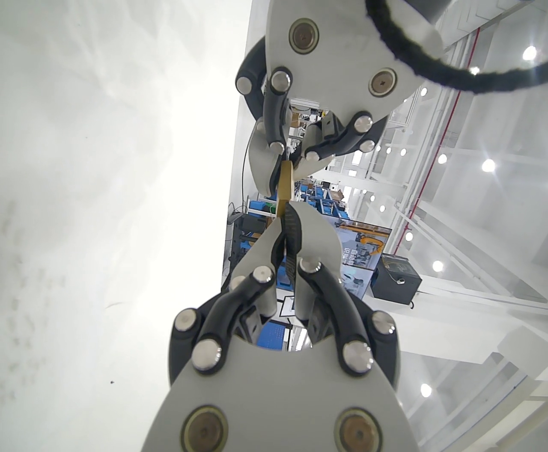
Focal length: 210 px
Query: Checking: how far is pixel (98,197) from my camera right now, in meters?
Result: ~0.157 m.
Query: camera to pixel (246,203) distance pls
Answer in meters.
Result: ~3.346 m.
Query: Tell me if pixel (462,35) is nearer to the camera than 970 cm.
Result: Yes.
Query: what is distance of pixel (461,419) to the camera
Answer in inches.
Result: ~138.9 in.
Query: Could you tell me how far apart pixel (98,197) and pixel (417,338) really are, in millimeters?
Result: ~4431 mm.
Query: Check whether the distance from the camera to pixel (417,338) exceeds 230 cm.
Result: Yes.
